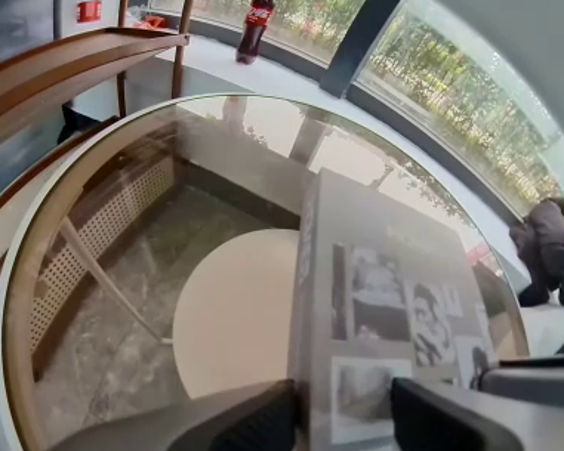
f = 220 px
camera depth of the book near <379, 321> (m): 0.097
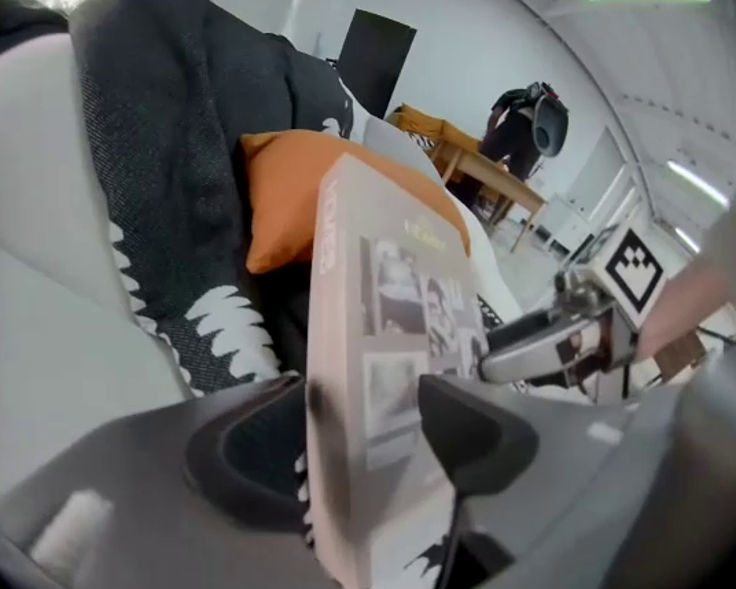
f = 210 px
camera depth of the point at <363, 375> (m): 0.089
